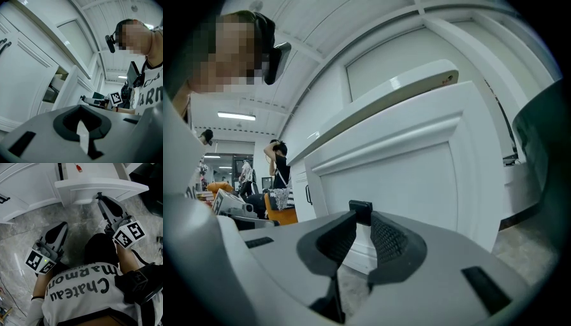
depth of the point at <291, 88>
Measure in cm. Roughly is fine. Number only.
165
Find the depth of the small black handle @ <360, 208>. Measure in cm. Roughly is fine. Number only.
11
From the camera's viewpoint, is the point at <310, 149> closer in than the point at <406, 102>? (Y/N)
N
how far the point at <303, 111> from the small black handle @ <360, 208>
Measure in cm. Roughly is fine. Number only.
246
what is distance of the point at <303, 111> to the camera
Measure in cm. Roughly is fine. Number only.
176
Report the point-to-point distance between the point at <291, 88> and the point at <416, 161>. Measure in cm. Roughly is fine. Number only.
302
